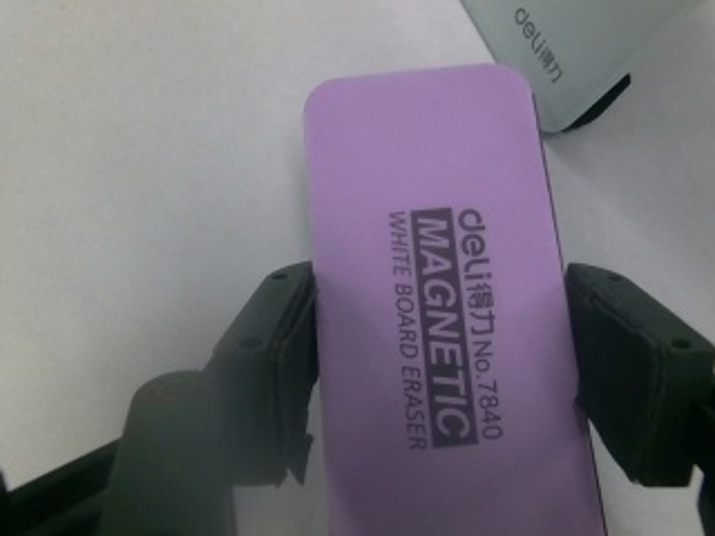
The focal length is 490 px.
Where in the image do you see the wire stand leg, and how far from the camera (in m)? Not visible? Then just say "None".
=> None
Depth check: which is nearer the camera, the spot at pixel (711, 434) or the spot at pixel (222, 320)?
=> the spot at pixel (711, 434)
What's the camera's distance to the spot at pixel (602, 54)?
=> 0.105 metres
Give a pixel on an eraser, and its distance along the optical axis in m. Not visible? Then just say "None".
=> (450, 300), 0.081 metres
